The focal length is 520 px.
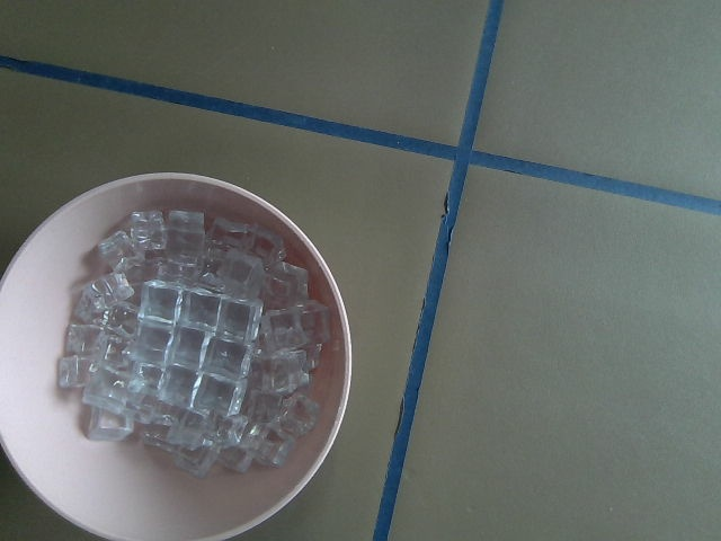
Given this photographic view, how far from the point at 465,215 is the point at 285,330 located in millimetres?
152

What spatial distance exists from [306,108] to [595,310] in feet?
0.824

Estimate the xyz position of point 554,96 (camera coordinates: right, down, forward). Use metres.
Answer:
(0.138, -0.123, 0.371)

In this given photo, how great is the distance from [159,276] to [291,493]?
0.154 m

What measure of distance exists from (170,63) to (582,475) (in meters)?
0.418

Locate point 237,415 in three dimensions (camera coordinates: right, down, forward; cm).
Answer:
(-7.7, 9.1, 32.3)

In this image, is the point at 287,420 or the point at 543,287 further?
the point at 543,287

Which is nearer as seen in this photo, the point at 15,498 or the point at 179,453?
the point at 179,453

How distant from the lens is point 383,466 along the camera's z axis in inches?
14.51

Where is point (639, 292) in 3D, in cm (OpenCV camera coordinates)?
(19.5, 1.7, 36.6)

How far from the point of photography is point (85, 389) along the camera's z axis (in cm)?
32.8

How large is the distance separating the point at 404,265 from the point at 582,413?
0.162 metres

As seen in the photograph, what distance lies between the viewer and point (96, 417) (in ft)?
1.070

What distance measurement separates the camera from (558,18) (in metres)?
0.373

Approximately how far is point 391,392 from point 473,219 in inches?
5.38

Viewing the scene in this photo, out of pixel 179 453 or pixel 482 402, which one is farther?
pixel 482 402

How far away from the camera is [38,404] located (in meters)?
0.312

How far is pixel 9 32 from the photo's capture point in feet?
1.275

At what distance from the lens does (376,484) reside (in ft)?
1.208

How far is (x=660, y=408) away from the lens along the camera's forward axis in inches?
14.30

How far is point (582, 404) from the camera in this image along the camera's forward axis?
1.198 ft
